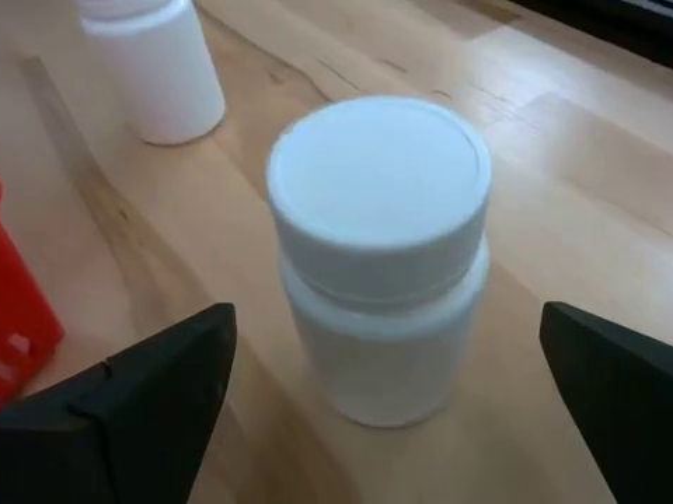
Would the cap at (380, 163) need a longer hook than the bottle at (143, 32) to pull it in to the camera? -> no
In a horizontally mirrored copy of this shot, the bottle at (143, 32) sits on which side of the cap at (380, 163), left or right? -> right
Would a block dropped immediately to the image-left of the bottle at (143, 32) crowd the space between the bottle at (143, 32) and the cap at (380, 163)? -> no
